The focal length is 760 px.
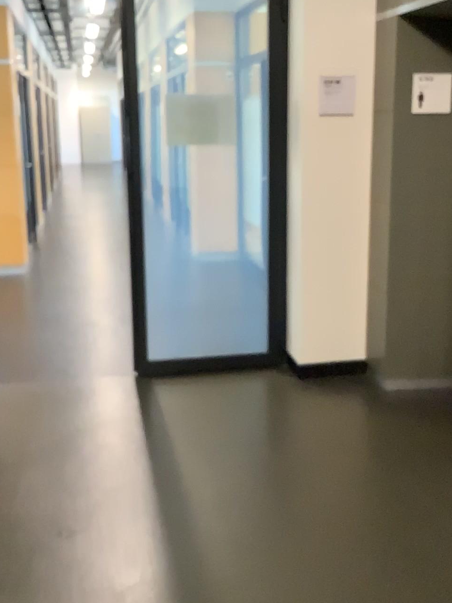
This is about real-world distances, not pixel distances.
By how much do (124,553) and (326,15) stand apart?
2.97 meters

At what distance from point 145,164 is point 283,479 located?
2.15 metres

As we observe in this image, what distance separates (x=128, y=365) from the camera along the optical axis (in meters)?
4.95

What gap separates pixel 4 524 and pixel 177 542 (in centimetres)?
71

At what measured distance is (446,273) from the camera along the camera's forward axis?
4.27 metres

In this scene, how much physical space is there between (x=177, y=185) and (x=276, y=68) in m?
0.90

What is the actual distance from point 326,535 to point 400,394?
1.58 metres

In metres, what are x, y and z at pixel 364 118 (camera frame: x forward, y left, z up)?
(4.33, -0.80, 1.05)

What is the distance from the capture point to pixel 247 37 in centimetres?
443

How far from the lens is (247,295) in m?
4.80

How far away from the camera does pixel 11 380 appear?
463 cm

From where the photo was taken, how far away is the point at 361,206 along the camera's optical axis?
14.6ft

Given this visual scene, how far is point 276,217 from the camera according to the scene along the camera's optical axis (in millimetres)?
4661

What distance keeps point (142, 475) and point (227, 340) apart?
157cm

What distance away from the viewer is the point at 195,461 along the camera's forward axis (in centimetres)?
359

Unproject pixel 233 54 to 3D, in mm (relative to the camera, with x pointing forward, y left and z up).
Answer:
(4427, -47, 1450)

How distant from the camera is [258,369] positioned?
4.88 meters

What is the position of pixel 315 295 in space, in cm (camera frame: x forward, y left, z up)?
(455, -53, 4)
